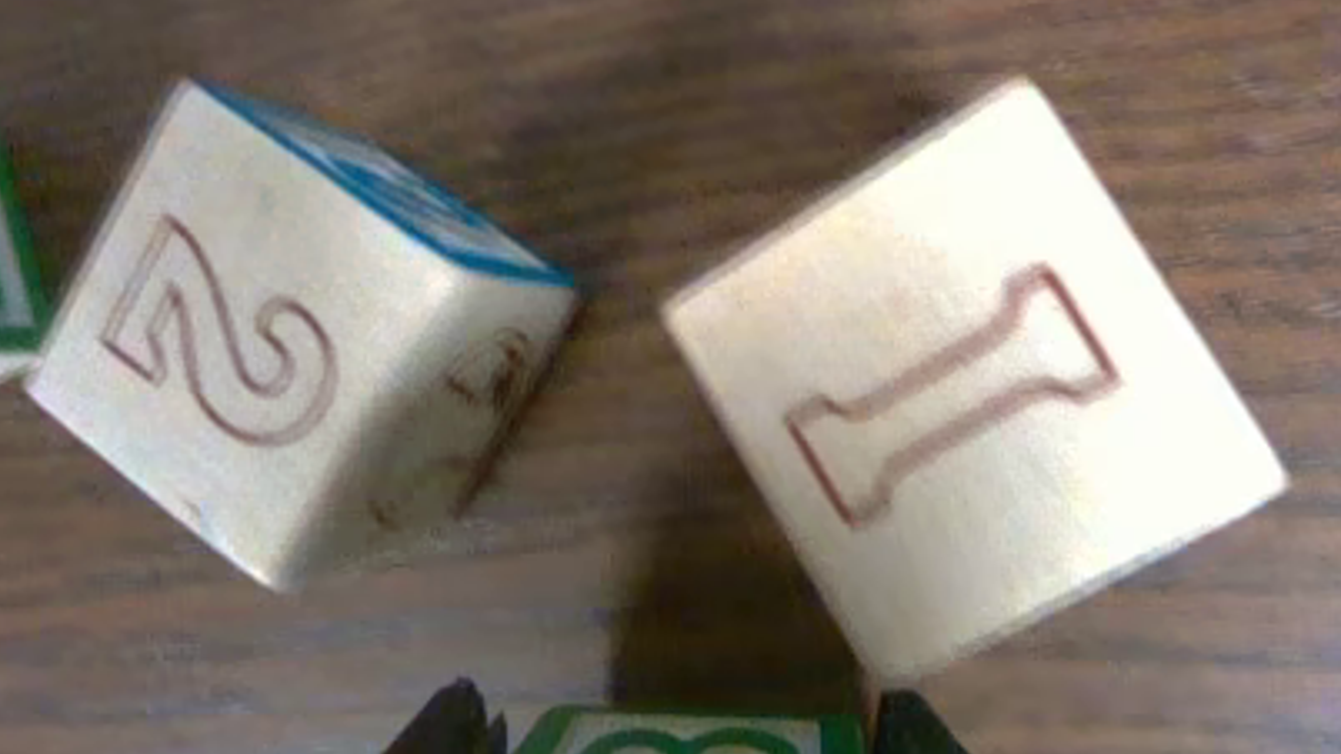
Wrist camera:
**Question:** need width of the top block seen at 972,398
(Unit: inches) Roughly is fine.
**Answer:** Approximately 1 in.

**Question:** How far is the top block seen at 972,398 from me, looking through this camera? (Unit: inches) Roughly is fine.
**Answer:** About 3 in.

